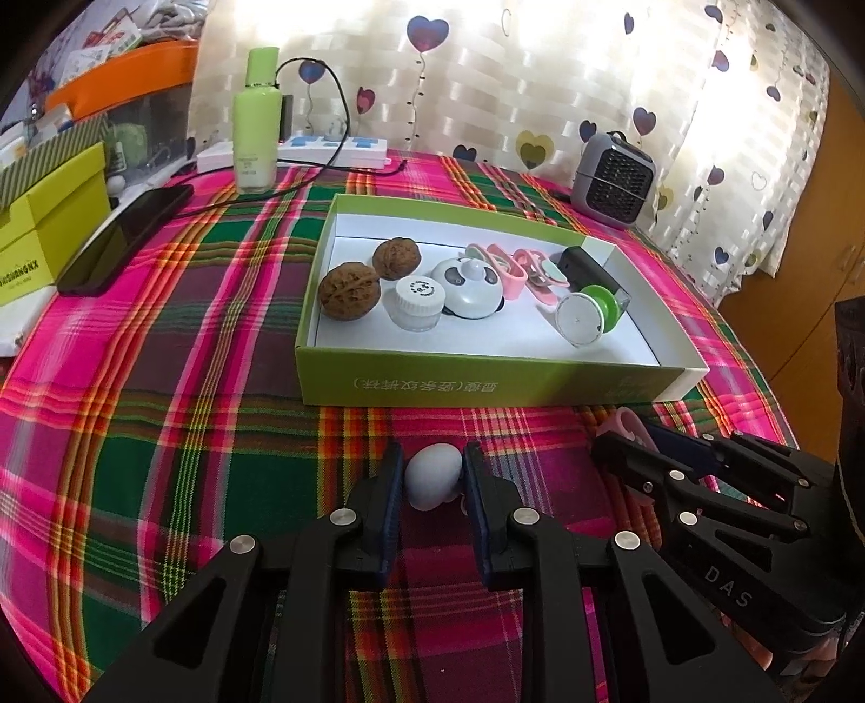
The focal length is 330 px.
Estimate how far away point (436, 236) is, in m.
0.233
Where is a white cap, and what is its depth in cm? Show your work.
Pixel: (419, 293)
Opposite edges: (397, 296), (445, 296)
Size in the image = 445 - 397 = 48 px
True size ≈ 2.5 cm
Depth = focal length * true size / size in the image = 330 * 2.5 / 48 = 17.2 cm
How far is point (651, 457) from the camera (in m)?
0.114
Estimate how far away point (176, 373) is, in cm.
12.8
